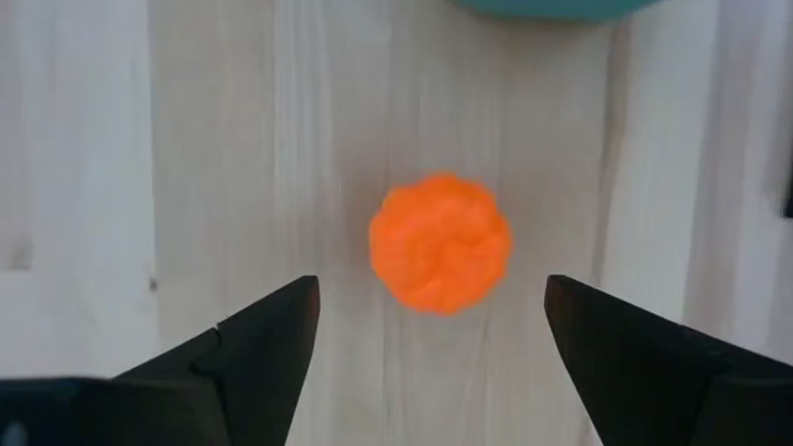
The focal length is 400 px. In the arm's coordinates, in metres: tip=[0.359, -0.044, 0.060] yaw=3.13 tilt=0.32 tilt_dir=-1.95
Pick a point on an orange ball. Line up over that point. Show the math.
Orange ball: at (439, 228)
Spot straight below the gripper: (420, 278)
Offset right in the picture ≈ 0.006 m
Offset up in the picture ≈ 0.017 m
Picture right, in the arm's axes = (cos(yaw), sin(yaw)) = (cos(3.13), sin(3.13)) = (-1.000, 0.012)
Picture up, in the arm's axes = (-sin(yaw), cos(yaw)) = (-0.012, -1.000)
Move = offset right · picture right + offset up · picture up = 0.006 · (-1.000, 0.012) + 0.017 · (-0.012, -1.000) = (-0.006, -0.017) m
New position = tip + move = (0.359, -0.044) + (-0.006, -0.017) = (0.353, -0.061) m
Distance to move = √((-0.006)² + (-0.017)²) = 0.018 m
Already lined up (within 0.02 m)? 0.018 < 0.02, so yes
